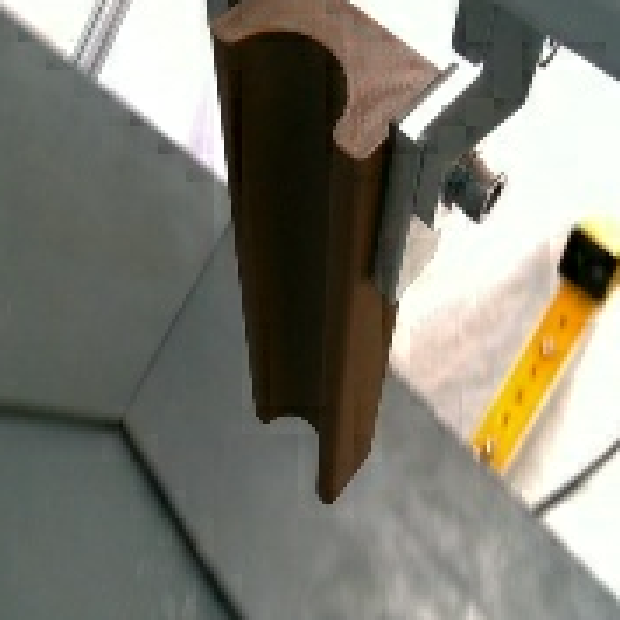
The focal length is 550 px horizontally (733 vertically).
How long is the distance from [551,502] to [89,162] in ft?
1.462

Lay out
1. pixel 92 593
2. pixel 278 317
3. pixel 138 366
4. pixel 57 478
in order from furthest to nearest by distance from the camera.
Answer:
1. pixel 138 366
2. pixel 57 478
3. pixel 92 593
4. pixel 278 317

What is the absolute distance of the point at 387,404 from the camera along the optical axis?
1.485 ft

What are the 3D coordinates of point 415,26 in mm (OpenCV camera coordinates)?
(119, -243, 625)

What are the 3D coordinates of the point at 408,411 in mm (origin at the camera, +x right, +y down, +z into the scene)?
(79, 62, 451)

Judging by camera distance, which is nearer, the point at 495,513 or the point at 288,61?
the point at 288,61

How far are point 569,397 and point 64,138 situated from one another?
45.2 cm

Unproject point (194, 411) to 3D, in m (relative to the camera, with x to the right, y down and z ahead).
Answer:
(-0.092, 0.061, 0.435)

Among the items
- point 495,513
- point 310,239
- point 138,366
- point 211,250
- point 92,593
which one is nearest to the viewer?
point 310,239

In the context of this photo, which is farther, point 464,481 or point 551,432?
point 551,432

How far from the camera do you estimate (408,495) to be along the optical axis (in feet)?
1.335

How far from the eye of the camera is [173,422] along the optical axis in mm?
428

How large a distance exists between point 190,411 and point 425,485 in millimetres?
186

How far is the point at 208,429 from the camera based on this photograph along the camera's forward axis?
426 mm

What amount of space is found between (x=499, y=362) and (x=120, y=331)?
1.121 feet

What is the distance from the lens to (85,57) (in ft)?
2.880

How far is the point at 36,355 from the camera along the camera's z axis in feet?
1.199

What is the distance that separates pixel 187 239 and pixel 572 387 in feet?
1.192

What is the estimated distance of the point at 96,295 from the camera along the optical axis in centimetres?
41.3

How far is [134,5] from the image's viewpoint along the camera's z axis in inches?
34.28

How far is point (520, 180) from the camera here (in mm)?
535

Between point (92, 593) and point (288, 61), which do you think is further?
point (92, 593)

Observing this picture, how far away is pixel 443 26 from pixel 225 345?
0.365 m
